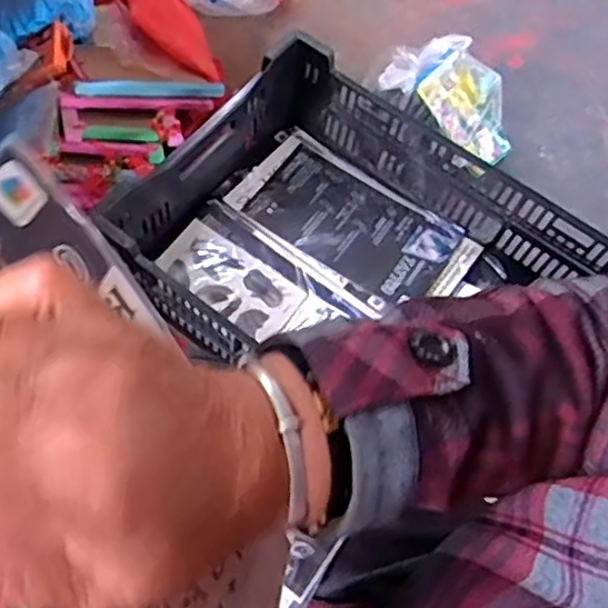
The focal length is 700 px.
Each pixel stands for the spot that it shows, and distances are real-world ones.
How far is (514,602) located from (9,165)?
24.6 cm

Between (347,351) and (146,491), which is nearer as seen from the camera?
(146,491)

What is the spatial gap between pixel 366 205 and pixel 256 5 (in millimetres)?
439

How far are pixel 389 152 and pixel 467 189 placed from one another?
0.406 feet

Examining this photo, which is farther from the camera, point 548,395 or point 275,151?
point 275,151

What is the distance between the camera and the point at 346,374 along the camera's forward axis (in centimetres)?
24.8

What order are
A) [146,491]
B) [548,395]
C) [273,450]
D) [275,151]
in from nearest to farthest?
1. [146,491]
2. [273,450]
3. [548,395]
4. [275,151]

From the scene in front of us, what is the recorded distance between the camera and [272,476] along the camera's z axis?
0.768ft

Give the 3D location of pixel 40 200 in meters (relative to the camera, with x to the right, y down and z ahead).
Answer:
(-0.096, -0.038, 0.249)

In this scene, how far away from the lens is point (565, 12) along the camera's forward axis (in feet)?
4.384

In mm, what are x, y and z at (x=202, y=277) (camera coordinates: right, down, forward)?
(-139, -37, 944)

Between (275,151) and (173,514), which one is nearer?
(173,514)

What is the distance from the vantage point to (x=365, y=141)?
3.422 ft

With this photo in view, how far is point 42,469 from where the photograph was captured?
17.4cm

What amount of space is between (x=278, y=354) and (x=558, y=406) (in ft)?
0.400

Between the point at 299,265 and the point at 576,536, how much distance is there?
28.74 inches

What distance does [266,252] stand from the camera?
3.221 feet

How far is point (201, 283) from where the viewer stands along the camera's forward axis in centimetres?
93.9

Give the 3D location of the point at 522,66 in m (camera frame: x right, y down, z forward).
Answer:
(0.376, -0.414, 1.243)

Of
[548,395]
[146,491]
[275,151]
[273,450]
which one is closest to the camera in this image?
[146,491]

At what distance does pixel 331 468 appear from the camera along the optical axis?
0.249 m

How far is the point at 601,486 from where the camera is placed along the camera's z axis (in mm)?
270

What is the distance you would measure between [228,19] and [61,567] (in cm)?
115.0
